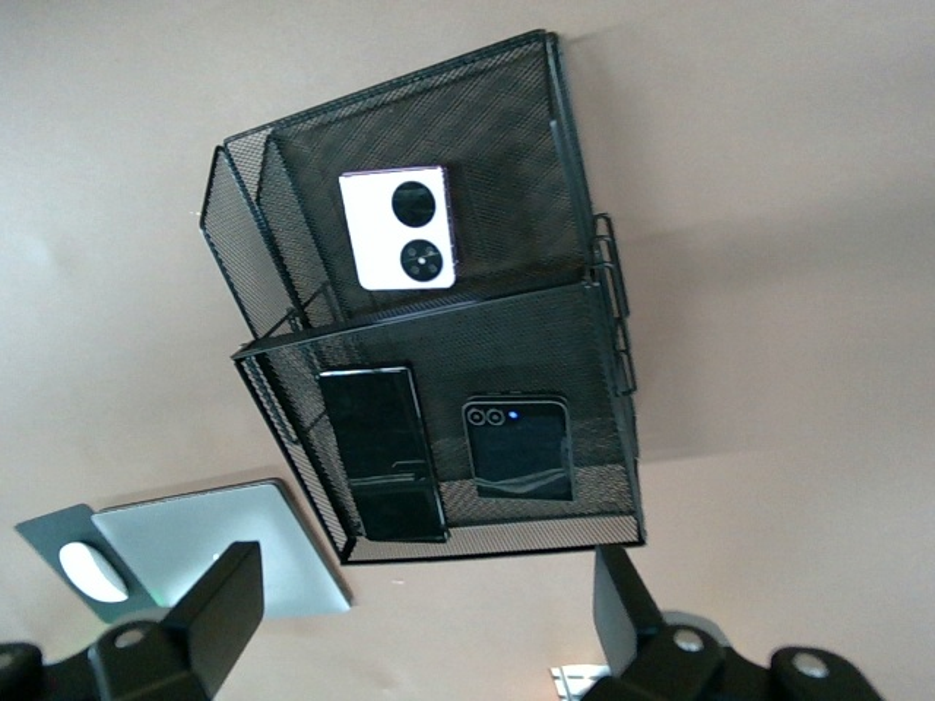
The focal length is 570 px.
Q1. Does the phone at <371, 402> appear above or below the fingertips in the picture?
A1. Above

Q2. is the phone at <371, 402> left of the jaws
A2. Yes

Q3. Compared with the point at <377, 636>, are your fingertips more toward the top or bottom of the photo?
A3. Top

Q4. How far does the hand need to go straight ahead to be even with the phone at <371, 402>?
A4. Around 24.5 cm

